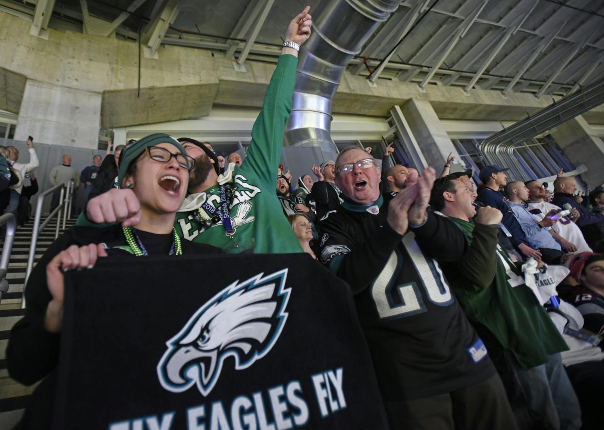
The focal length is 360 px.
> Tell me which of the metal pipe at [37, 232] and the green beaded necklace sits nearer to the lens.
the green beaded necklace
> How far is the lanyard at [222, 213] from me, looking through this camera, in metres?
about 1.38 metres
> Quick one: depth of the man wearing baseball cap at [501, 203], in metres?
about 2.90 metres
